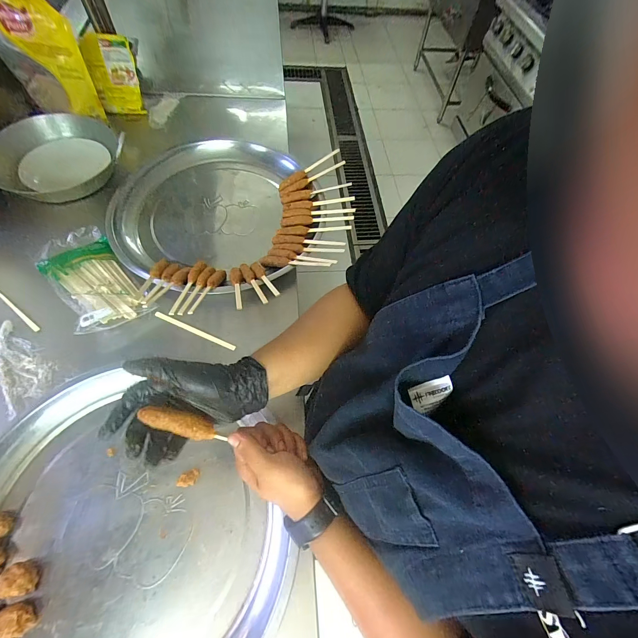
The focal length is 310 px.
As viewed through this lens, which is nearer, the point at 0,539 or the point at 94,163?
the point at 0,539

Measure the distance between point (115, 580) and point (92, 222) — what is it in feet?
2.556

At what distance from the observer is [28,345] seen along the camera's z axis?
578 millimetres

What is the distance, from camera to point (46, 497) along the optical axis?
1.551 feet

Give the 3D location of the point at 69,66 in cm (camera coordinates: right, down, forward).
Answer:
(-62.3, -63.2, 77.4)

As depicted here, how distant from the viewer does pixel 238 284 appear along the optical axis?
2.003 ft

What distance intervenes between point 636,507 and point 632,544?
16 millimetres

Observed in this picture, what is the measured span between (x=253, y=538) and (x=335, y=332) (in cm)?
33.6

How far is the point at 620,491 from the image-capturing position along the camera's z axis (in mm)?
150

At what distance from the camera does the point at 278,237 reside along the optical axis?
2.348 feet

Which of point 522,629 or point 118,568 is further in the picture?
point 118,568

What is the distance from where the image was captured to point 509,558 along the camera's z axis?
0.565 feet

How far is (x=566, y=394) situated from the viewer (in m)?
0.177

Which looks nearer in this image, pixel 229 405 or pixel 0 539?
pixel 229 405

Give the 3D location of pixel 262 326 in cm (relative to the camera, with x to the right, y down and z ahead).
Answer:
(-11.5, 1.5, 62.5)

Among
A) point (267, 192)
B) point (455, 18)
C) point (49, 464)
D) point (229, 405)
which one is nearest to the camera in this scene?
point (229, 405)

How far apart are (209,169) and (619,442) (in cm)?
94.0

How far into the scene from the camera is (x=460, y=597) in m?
0.194

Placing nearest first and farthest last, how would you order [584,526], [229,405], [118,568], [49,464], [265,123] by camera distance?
[584,526] → [229,405] → [118,568] → [49,464] → [265,123]

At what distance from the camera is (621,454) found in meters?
0.154

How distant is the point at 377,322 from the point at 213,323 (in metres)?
0.411

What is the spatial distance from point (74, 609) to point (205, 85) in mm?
1548

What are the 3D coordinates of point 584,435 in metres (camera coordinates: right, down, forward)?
(0.143, 0.063, 0.167)
